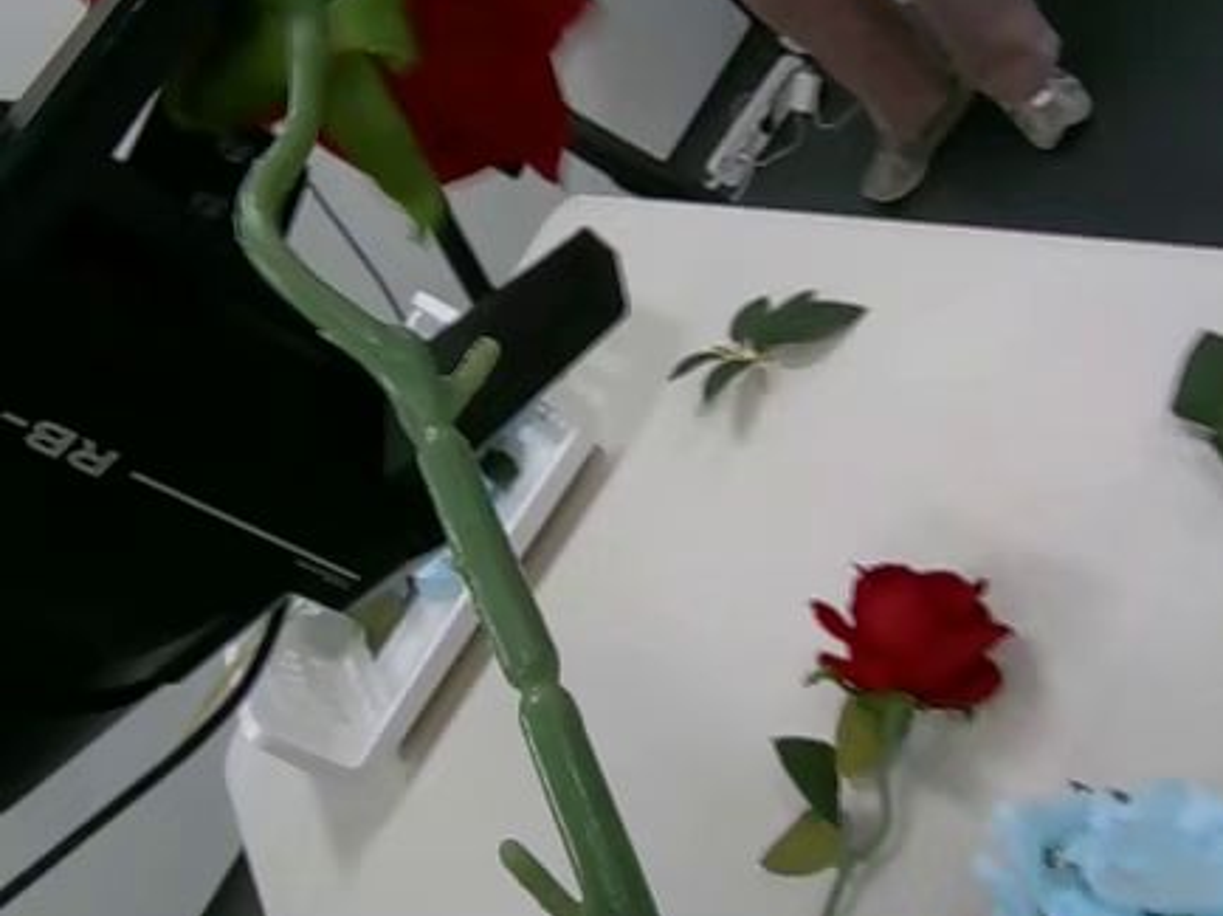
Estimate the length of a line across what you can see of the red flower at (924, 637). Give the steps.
Physical span: about 8.0 cm
Edges: (818, 621), (991, 648)
Span in pixels = sqrt((991 - 818)^2 + (648 - 621)^2) = 175 px
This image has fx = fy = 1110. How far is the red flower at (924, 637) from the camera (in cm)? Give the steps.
Depth = focal length * physical span / span in pixels = 1110 * 8.0 / 175 = 50.7 cm
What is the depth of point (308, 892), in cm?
91.8
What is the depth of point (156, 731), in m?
2.613
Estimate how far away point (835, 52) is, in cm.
184.7
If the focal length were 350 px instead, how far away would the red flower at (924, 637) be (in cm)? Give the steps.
Depth = focal length * physical span / span in pixels = 350 * 8.0 / 175 = 16.0 cm
